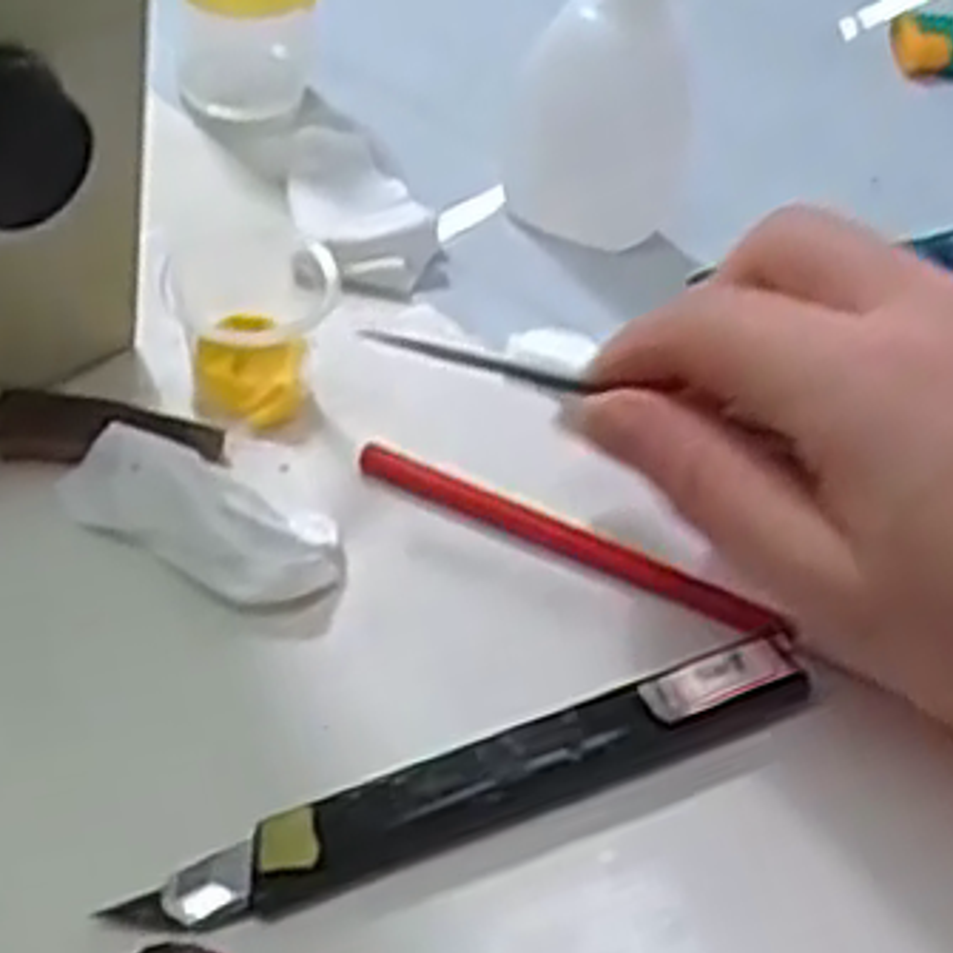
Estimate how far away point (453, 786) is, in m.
0.31
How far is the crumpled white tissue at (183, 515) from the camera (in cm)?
34.8
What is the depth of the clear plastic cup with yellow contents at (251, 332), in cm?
38.2
